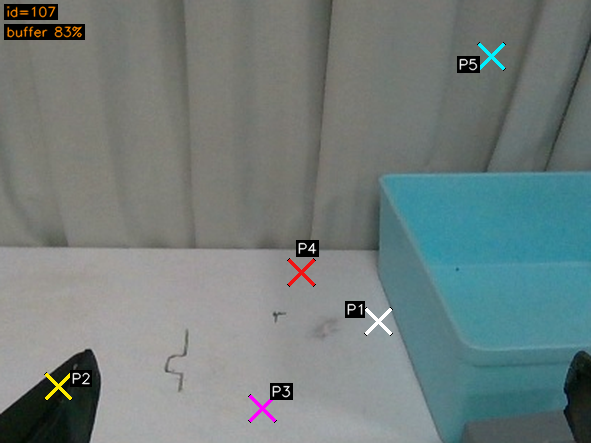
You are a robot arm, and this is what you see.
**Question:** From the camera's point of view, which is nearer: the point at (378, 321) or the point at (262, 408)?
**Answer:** The point at (262, 408).

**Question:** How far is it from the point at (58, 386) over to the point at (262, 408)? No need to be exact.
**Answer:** 36 centimetres.

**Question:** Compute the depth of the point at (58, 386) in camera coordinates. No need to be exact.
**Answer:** 8 centimetres.

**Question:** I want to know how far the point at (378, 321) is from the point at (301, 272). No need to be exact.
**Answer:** 10 centimetres.

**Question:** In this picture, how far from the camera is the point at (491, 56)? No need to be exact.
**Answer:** 51 centimetres.

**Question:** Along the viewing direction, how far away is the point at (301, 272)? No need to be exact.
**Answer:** 57 centimetres.

